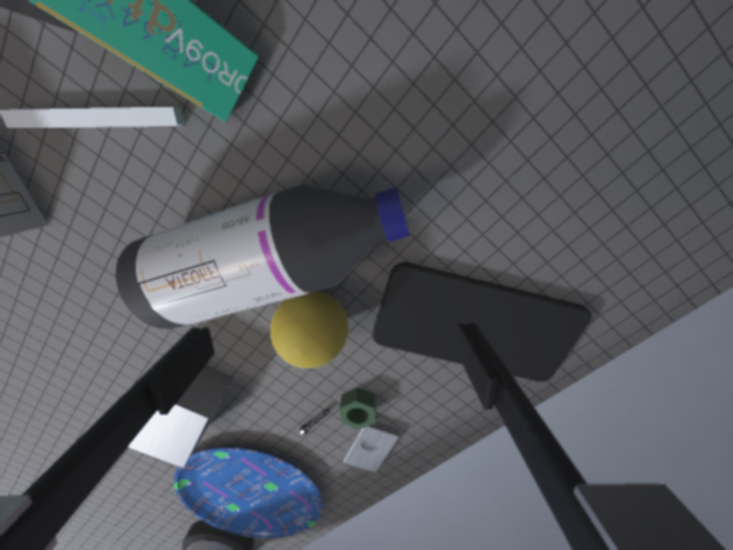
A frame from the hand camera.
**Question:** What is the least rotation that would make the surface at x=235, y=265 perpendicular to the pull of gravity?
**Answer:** 9 deg.

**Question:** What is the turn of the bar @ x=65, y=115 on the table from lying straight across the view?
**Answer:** 1 deg.

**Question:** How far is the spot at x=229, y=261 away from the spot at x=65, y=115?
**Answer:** 15.1 centimetres.

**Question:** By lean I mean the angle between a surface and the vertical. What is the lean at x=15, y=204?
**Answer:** 0 deg.

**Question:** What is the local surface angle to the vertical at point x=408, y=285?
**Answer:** 90 deg.

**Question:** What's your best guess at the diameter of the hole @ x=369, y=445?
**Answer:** 1.8 centimetres.

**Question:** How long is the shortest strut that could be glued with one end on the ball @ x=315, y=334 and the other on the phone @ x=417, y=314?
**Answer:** 2.5 centimetres.

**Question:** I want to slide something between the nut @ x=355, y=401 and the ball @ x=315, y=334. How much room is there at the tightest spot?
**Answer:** 6.3 centimetres.

